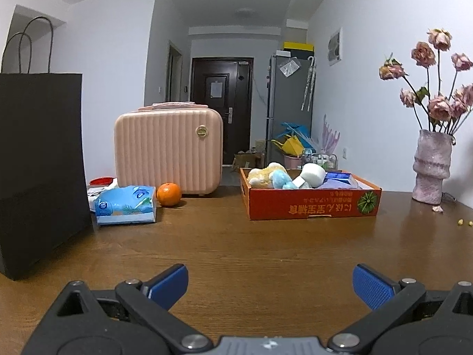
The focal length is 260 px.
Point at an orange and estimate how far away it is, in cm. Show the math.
Location: (169, 195)
Edge pixels: (169, 182), (169, 207)
Size in pixels = 207 - 182 = 25 px
Physical size: about 6.1 cm
Depth = focal length * physical size / size in pixels = 260 * 6.1 / 25 = 63.4 cm
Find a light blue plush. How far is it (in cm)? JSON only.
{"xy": [281, 178], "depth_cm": 55.4}
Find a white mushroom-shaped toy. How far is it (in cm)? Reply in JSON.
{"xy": [312, 175], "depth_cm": 61.8}
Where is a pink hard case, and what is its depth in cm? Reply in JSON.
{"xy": [169, 150], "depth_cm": 62.5}
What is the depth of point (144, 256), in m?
0.380
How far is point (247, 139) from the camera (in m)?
4.878
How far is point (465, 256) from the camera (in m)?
0.410
